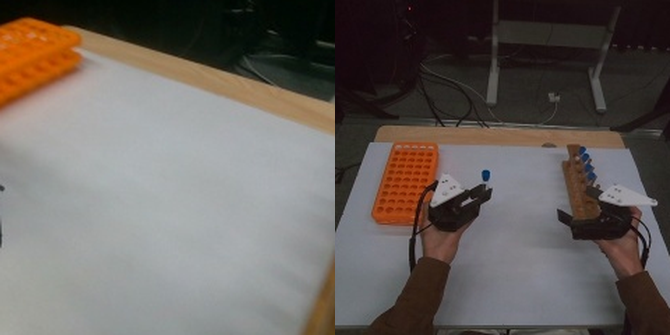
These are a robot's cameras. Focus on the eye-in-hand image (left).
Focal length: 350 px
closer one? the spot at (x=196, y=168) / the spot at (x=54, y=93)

spot at (x=196, y=168)

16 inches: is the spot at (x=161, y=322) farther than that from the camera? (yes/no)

No.

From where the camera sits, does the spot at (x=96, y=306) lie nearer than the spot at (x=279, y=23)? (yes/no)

Yes.

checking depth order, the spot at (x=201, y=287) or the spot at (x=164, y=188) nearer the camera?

spot at (x=201, y=287)

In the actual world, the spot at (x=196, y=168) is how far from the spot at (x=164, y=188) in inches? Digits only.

1.6

